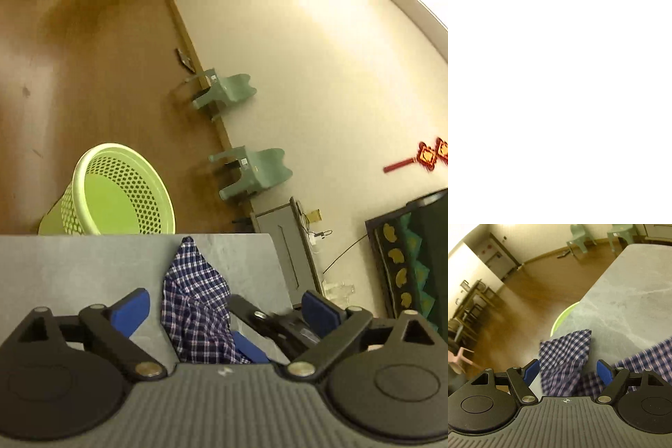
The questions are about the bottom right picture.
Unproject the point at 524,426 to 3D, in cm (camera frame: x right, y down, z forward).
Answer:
(-1.6, 3.8, 4.4)

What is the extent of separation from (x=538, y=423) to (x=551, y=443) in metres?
0.012

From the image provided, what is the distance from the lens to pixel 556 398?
0.197ft

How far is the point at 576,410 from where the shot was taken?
5.2cm

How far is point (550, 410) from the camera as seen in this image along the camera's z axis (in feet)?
0.173

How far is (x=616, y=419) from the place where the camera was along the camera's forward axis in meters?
0.044

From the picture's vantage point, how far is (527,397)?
62mm

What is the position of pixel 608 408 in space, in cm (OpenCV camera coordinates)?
(2.3, 3.5, 5.3)

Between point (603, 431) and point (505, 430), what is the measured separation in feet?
0.134

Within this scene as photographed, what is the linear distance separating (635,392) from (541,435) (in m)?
0.053

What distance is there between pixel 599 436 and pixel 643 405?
1.10 inches

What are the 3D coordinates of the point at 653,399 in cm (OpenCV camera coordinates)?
(4.9, 3.4, 4.9)

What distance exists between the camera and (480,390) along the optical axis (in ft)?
0.194

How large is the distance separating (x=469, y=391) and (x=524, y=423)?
1.59 inches

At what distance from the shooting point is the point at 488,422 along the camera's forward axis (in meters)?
0.040

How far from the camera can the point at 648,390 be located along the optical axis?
57 millimetres
